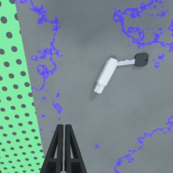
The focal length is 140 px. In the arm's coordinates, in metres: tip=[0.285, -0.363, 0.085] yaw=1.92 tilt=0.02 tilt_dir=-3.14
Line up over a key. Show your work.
Key: at (136, 60)
Going straight down, the gripper lands at: (64, 69)
Gap right in the picture: about 0.103 m
Gap up in the picture: about 0.017 m
Picture right, in the arm's axes = (cos(yaw), sin(yaw)) = (cos(1.92), sin(1.92)) = (-0.342, 0.940)
Picture up, in the arm's axes = (-sin(yaw), cos(yaw)) = (-0.940, -0.342)
Move = gap right * picture right + gap up * picture up = 0.103 * (-0.342, 0.940) + 0.017 * (-0.940, -0.342) = (-0.051, 0.091) m
New position = tip + move = (0.285, -0.363) + (-0.051, 0.091) = (0.234, -0.272) m
Distance to move = sqrt((-0.051)^2 + 0.091^2) = 0.104 m
Lined up before the move (within 0.02 m)? 0.104 >= 0.02, so no
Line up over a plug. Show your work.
Plug: at (105, 75)
Going straight down, the gripper lands at: (64, 69)
Gap right in the picture: about 0.058 m
Gap up in the picture: about -0.003 m
Picture right, in the arm's axes = (cos(yaw), sin(yaw)) = (cos(1.92), sin(1.92)) = (-0.342, 0.940)
Picture up, in the arm's axes = (-sin(yaw), cos(yaw)) = (-0.940, -0.342)
Move = gap right * picture right + gap up * picture up = 0.058 * (-0.342, 0.940) + (-0.003) * (-0.940, -0.342) = (-0.017, 0.056) m
New position = tip + move = (0.285, -0.363) + (-0.017, 0.056) = (0.268, -0.307) m
Distance to move = sqrt((-0.017)^2 + 0.056^2) = 0.059 m
Lined up before the move (within 0.02 m)? 0.059 >= 0.02, so no
